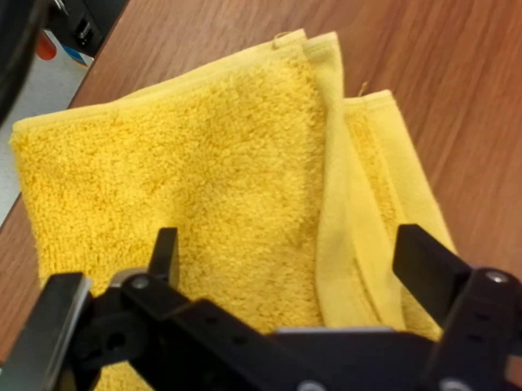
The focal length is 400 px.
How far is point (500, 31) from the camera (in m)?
0.201
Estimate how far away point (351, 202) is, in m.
0.177
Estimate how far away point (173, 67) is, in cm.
20.7
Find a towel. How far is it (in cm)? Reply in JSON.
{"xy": [234, 155], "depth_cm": 18.2}
